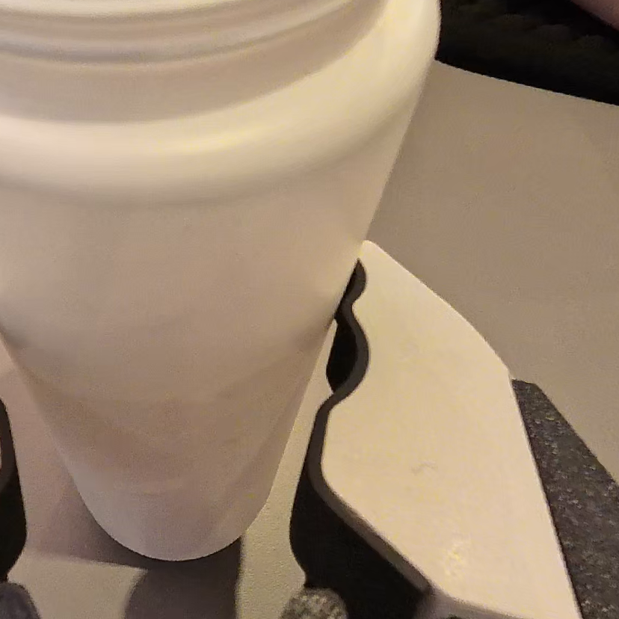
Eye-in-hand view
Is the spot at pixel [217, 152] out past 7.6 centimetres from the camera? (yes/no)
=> No.
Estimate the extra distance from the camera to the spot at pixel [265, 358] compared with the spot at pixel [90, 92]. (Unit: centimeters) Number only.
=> 4.5
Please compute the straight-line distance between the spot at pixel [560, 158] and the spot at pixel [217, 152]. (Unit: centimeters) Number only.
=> 31.5
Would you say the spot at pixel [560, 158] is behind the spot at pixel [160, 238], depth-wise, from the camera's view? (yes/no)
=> Yes.
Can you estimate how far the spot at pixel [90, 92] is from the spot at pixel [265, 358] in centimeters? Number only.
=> 5.4
